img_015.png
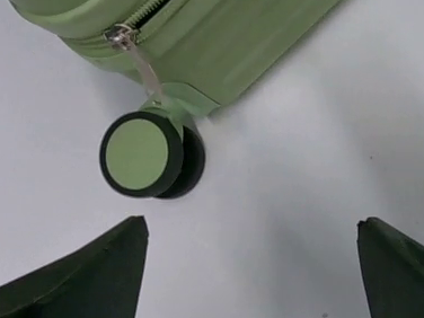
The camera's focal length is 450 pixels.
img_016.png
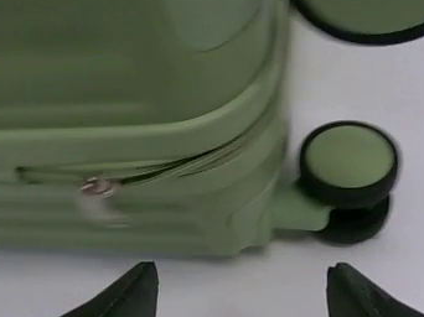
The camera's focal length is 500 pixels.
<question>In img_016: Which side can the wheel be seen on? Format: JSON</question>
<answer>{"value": "right"}</answer>
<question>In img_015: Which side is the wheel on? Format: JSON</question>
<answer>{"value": "left"}</answer>
